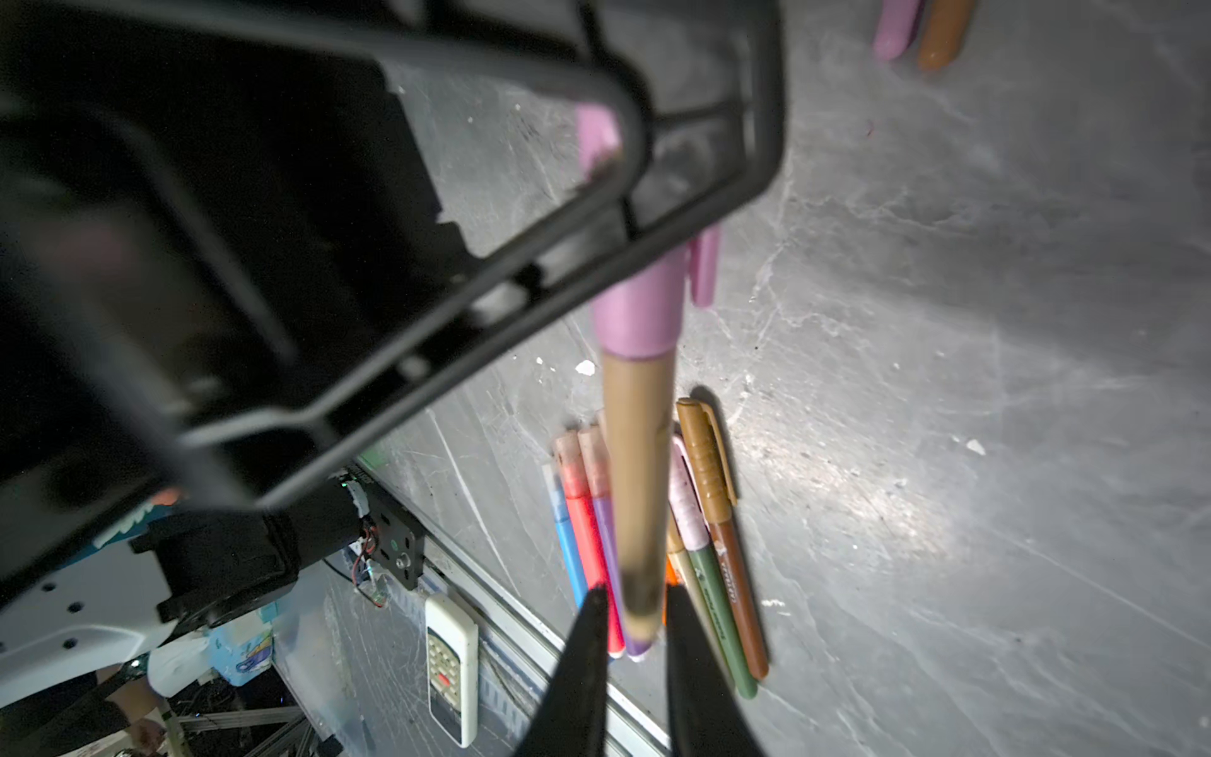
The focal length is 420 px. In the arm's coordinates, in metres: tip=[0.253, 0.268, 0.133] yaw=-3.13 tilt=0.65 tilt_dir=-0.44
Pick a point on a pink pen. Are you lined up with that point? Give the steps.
Pink pen: pixel (636, 308)
Spot straight below the gripper: (629, 606)
Offset right in the picture ≈ 0.015 m
Offset up in the picture ≈ 0.064 m
Picture right, in the arm's axes = (cos(yaw), sin(yaw)) = (cos(-3.13), sin(-3.13)) = (-1.000, -0.012)
Picture up, in the arm's axes = (-sin(yaw), cos(yaw)) = (0.012, -1.000)
Move = offset right * picture right + offset up * picture up = 0.015 * (-1.000, -0.012) + 0.064 * (0.012, -1.000) = (-0.014, -0.064) m
Target = tip + move = (0.253, 0.268) + (-0.014, -0.064) = (0.239, 0.204) m
Length of the move = sqrt((-0.014)^2 + (-0.064)^2) = 0.066 m
Lined up (within 0.02 m)? 0.066 >= 0.02, so no
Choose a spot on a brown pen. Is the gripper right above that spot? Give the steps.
Brown pen: pixel (700, 427)
Spot straight below the gripper: (629, 606)
Offset right in the picture ≈ -0.032 m (as if seen from straight overhead; perspective puts the point's pixel right of the landing spot)
Offset up in the picture ≈ 0.002 m
Picture right, in the arm's axes = (cos(yaw), sin(yaw)) = (cos(-3.13), sin(-3.13)) = (-1.000, -0.012)
Picture up, in the arm's axes = (-sin(yaw), cos(yaw)) = (0.012, -1.000)
Move = offset right * picture right + offset up * picture up = -0.032 * (-1.000, -0.012) + 0.002 * (0.012, -1.000) = (0.032, -0.002) m
Target = tip + move = (0.253, 0.268) + (0.032, -0.002) = (0.285, 0.266) m
Length of the move = sqrt(0.032^2 + (-0.002)^2) = 0.032 m
Lined up (within 0.02 m)? 0.032 >= 0.02, so no
